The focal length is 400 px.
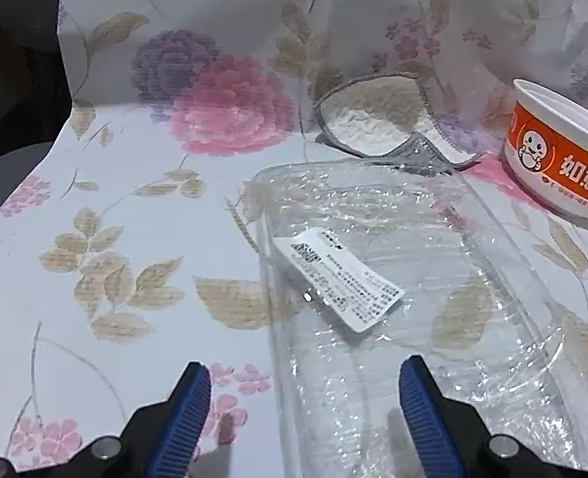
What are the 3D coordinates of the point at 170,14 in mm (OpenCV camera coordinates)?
(-99, -183, 277)

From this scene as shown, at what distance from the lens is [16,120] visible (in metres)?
0.696

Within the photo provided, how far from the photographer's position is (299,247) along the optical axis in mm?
210

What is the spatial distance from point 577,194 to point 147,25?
1.196 feet

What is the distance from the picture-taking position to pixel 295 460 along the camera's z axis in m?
0.132

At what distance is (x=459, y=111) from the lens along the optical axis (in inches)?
13.69

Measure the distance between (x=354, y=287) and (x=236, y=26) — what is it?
0.230 meters

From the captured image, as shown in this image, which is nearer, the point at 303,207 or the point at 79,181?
the point at 303,207

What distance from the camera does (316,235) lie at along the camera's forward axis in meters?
0.217

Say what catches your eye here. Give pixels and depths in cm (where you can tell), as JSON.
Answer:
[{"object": "peeled lid", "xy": [376, 119], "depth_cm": 34.4}, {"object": "clear plastic tray", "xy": [402, 302]}, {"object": "flower-patterned cloth", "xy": [95, 288], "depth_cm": 19.5}]

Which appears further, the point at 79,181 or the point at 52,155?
the point at 52,155

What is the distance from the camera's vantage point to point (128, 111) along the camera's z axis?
0.334 meters

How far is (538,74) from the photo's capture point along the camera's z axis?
1.028ft

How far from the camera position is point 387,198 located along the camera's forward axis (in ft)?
0.849

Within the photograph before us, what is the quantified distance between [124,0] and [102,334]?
26.1 cm

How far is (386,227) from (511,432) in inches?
5.35

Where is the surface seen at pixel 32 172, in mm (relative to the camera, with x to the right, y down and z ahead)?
(-216, -60, 280)

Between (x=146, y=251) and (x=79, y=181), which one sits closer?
(x=146, y=251)
